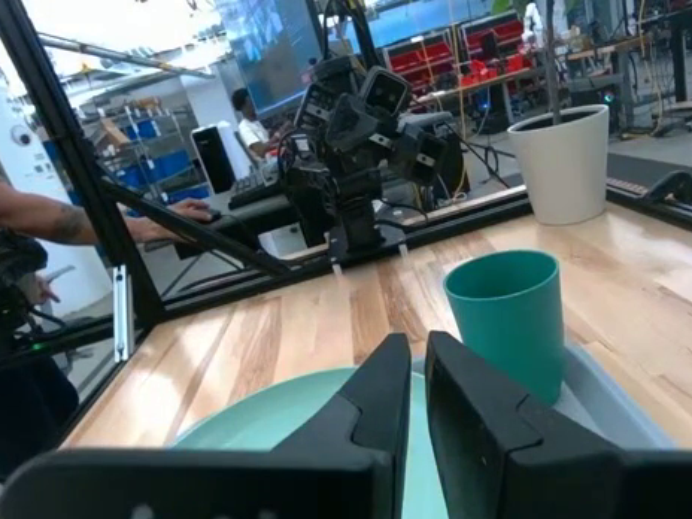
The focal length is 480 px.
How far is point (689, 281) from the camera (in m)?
0.452
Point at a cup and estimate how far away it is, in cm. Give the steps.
Position in the image: (525, 348)
Endpoints: (462, 333), (563, 325)
Size in pixels = √((563 − 462)² + (333 − 325)²) = 101 px
Actual size ≈ 6.7 cm
Depth = focal length × actual size ÷ size in pixels = 480 × 6.7 ÷ 101 = 31.8 cm
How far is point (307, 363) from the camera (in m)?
0.518
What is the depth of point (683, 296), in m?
0.432
